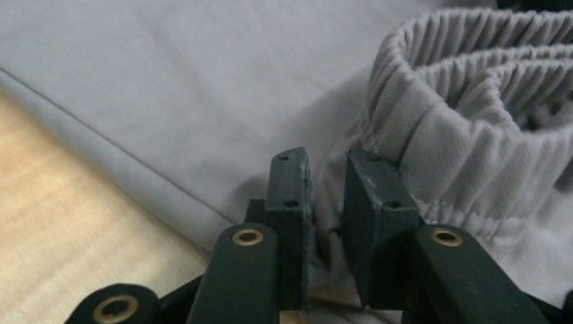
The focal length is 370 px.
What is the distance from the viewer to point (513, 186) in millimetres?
87

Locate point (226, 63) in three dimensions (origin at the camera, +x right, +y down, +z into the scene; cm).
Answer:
(-2.3, -3.7, 14.0)

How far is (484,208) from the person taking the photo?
0.091 meters

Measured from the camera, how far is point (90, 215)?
118 mm

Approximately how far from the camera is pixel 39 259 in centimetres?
11.0

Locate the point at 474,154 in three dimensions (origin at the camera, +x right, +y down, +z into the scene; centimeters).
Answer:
(4.4, -0.2, 8.5)

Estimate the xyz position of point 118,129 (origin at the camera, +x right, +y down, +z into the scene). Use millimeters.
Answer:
(-59, -11, 129)

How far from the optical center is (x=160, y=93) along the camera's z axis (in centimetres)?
13.0

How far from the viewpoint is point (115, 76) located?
140 mm

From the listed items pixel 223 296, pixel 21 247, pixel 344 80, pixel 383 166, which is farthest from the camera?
pixel 344 80

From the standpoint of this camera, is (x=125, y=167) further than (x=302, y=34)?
No

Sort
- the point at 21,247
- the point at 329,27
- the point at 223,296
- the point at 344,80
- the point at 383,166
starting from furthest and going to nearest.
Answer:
1. the point at 329,27
2. the point at 344,80
3. the point at 21,247
4. the point at 383,166
5. the point at 223,296

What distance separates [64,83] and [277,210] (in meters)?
0.113

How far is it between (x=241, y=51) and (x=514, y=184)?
4.15 inches

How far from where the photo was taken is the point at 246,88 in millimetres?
131

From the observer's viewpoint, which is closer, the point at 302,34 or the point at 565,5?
the point at 565,5

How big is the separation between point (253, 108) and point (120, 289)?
7.7 centimetres

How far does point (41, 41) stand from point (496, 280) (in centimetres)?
17.8

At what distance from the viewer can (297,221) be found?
2.98 inches

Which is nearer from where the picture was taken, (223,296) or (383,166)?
(223,296)

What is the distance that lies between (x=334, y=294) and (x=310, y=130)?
0.177 ft

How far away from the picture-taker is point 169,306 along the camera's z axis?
6.3cm

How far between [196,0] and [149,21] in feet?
0.074
